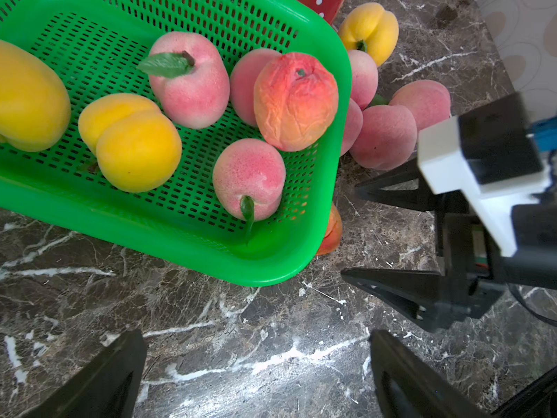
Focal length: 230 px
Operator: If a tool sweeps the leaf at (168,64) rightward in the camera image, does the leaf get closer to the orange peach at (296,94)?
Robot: yes
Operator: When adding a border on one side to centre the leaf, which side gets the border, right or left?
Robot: left
